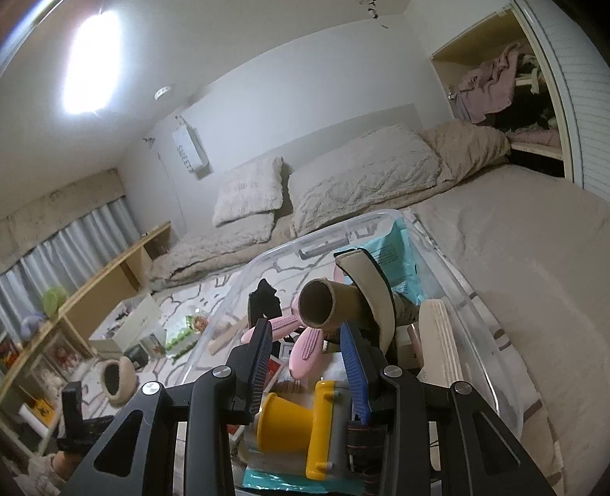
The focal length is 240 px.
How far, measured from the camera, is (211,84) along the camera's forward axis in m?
1.103

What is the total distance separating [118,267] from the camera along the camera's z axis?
1.234 m

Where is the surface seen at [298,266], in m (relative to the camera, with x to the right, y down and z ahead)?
(-0.020, 0.061, 0.788)

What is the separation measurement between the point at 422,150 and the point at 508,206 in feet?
1.443

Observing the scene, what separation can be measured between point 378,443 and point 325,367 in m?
0.115

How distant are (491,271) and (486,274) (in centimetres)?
1.6

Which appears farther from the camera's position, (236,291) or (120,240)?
(120,240)

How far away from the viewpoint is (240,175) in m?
1.208

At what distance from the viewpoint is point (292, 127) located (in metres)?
1.201

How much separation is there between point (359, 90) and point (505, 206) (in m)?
0.956

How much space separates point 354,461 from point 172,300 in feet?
3.690

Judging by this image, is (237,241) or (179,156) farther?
(179,156)

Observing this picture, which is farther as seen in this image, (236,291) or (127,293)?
(127,293)

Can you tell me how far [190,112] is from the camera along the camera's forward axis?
46.71 inches

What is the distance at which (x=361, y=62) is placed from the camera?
3.248 ft

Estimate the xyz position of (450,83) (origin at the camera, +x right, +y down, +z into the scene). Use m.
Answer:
(0.797, -0.936, 0.923)

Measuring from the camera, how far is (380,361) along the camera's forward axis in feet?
0.274

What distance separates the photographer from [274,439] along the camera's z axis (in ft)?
0.381

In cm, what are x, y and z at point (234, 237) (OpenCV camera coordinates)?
(-32.5, -5.2, 108.3)

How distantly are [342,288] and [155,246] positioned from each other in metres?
1.761

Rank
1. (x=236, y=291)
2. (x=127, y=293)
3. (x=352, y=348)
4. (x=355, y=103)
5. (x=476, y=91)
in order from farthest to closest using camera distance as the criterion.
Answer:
(x=127, y=293)
(x=355, y=103)
(x=476, y=91)
(x=236, y=291)
(x=352, y=348)

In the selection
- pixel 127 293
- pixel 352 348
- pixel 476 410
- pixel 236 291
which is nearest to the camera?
pixel 476 410

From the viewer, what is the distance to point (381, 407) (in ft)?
0.207
